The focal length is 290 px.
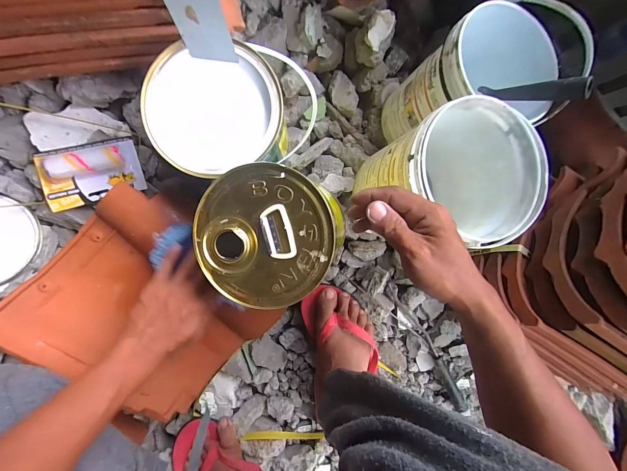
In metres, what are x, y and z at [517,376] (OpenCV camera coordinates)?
(0.185, 0.128, 0.266)

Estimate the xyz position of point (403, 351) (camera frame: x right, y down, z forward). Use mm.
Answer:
(173, 223, 560)

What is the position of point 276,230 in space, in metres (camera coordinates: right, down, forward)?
(-0.042, -0.005, 0.329)

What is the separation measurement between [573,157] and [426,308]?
49.3cm

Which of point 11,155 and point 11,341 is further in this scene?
point 11,155

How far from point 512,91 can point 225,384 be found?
70.9cm

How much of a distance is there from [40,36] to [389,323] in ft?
2.118

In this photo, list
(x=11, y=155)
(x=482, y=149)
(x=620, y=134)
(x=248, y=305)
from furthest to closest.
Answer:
(x=620, y=134) → (x=11, y=155) → (x=482, y=149) → (x=248, y=305)

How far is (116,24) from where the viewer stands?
346mm

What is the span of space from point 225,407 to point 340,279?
338 mm

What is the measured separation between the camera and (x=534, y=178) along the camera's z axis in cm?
36.6

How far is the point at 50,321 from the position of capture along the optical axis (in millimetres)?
423

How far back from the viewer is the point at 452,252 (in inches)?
10.22

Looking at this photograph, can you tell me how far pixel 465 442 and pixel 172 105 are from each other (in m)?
0.438

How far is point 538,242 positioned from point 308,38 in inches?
20.50

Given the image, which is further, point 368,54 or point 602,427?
point 602,427

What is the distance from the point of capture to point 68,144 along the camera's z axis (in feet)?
1.572

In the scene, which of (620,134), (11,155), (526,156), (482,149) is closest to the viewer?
(526,156)

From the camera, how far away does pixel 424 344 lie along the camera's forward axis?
54.4 cm

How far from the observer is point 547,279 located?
0.391 meters

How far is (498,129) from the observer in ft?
1.294

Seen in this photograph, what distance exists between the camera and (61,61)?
37.8 centimetres

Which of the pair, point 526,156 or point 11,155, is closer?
point 526,156
